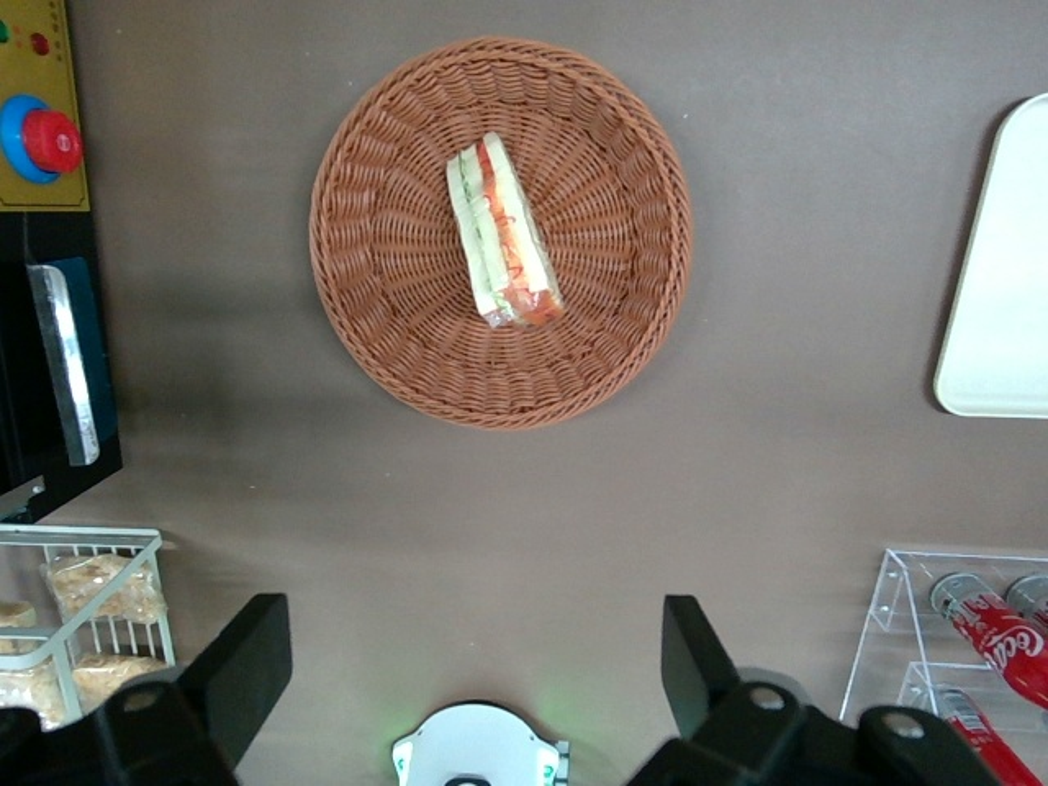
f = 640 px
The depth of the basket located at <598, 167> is 50.4 cm.
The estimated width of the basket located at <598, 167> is 29.1 cm.
